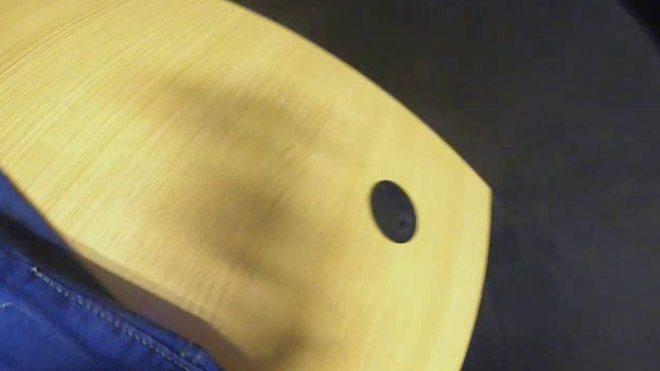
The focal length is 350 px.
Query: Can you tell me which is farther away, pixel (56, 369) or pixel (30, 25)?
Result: pixel (30, 25)
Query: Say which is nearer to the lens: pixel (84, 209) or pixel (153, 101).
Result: pixel (84, 209)
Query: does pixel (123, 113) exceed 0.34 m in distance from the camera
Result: no
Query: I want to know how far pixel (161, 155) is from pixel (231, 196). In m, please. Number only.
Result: 0.048
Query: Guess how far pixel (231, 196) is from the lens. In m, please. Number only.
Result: 0.186
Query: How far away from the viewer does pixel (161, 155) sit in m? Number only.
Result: 0.172
